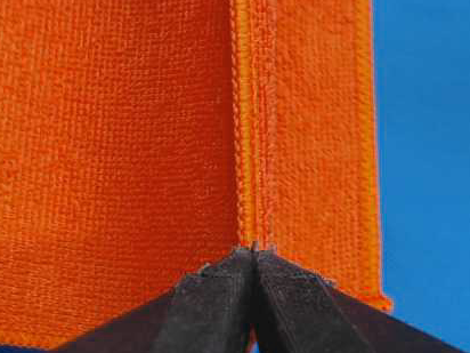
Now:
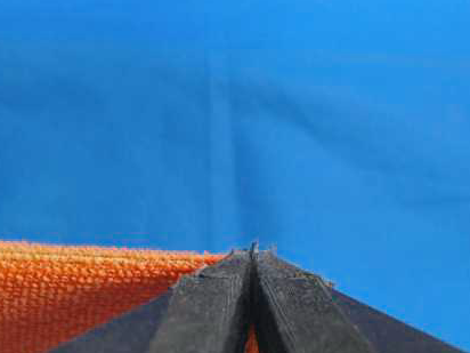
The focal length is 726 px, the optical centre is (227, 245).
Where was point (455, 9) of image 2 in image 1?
out of view
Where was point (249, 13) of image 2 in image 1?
out of view
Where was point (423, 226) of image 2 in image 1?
out of view
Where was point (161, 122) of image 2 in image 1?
out of view
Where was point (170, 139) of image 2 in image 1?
out of view
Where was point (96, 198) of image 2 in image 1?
out of view
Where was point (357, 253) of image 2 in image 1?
out of view
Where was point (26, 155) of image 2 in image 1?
out of view
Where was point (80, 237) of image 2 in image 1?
out of view
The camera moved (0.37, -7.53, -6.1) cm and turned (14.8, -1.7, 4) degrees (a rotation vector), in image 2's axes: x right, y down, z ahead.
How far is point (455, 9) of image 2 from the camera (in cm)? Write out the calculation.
Same point in image 1: out of view, so can't triangulate
Estimated depth ≈ 40.8 cm
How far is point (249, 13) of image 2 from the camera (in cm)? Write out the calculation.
Same point in image 1: out of view, so can't triangulate
Estimated depth ≈ 39.0 cm
